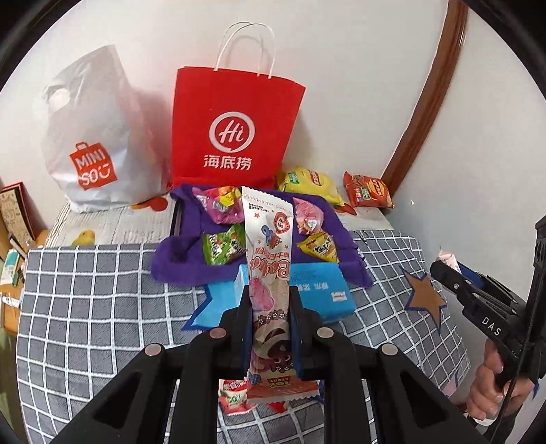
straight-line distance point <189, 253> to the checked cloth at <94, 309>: 18.4 centimetres.
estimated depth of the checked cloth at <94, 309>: 20.1 centimetres.
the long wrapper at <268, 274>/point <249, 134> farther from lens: Point <249, 134>.
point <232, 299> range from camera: 28.9 centimetres.
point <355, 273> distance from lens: 36.1 centimetres.
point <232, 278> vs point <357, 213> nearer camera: Point <232, 278>.
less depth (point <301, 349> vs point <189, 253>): Point <301, 349>.
